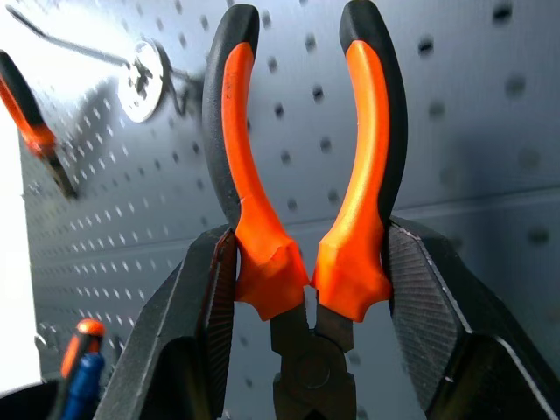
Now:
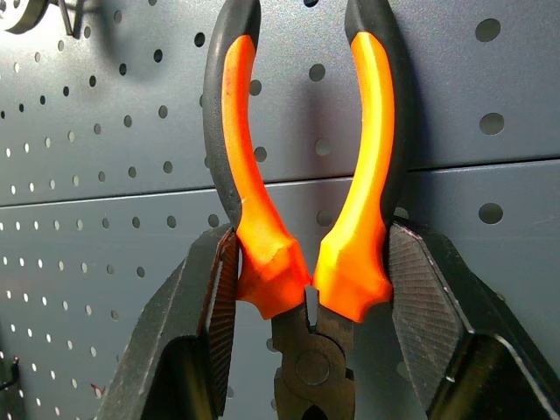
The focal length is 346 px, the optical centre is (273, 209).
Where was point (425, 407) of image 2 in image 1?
on the gripper
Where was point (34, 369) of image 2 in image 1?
hidden
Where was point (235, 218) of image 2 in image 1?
on the gripper
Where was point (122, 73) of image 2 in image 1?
hidden
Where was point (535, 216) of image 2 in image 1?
out of view
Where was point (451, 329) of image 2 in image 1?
on the gripper
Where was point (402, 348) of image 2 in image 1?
on the gripper
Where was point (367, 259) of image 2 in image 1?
moved
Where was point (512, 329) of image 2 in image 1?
on the gripper
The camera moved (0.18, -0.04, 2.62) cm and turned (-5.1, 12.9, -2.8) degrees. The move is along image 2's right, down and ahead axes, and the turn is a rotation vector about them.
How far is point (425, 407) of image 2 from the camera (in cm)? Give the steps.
In image 1: it moves with the camera, so can't triangulate
Estimated depth ≈ 6.7 cm
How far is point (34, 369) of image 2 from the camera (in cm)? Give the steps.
In image 1: hidden, so can't triangulate
Estimated depth ≈ 24.9 cm
